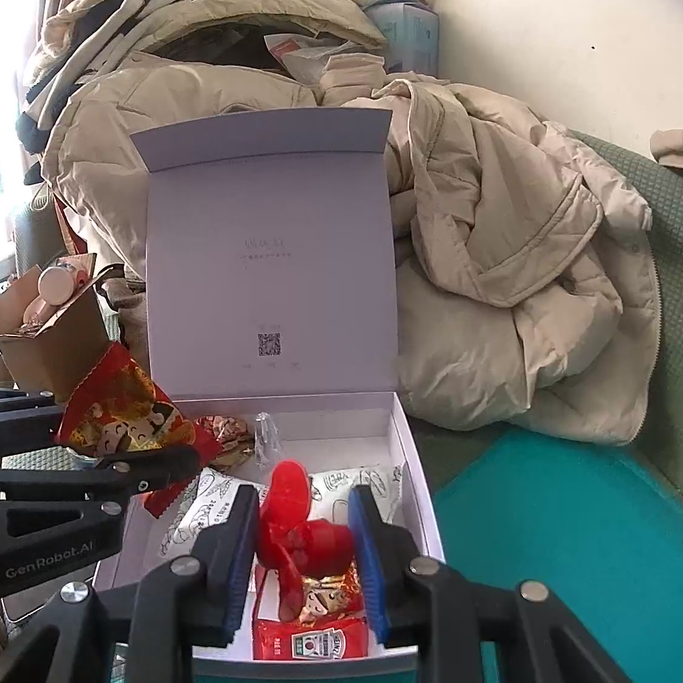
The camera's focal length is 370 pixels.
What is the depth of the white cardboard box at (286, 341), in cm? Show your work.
Physical size ≈ 22.7 cm
Endpoints: (150, 358), (396, 328)
Size in the image = √((396 − 150)² + (358 − 328)²) = 248 px
Depth = focal length × physical size / size in the image = 370 × 22.7 / 248 = 33.9 cm
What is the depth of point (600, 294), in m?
0.280
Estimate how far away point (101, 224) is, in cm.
31.5
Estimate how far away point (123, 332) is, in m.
0.465
